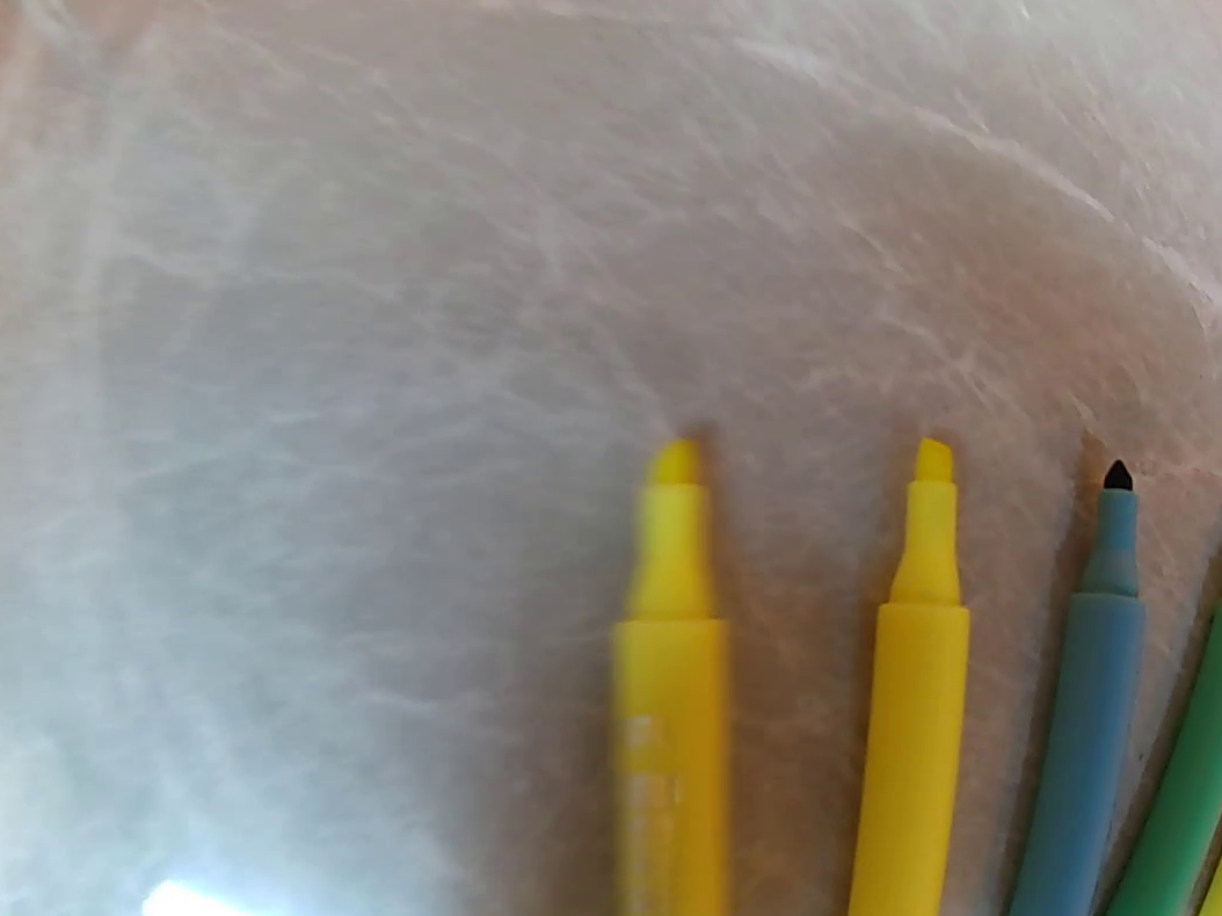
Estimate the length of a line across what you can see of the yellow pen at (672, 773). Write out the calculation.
Actual size ≈ 1.6 cm
Edges: (617, 773), (727, 773)
Size in pixels = 727 − 617 = 110 px
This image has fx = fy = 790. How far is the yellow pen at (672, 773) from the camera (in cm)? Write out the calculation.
Depth = focal length × actual size ÷ size in pixels = 790 × 1.6 ÷ 110 = 11.5 cm
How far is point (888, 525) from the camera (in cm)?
12.6
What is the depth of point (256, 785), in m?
0.112
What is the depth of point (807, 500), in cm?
12.4
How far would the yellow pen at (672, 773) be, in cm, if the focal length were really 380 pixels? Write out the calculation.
Depth = focal length × actual size ÷ size in pixels = 380 × 1.6 ÷ 110 = 5.5 cm
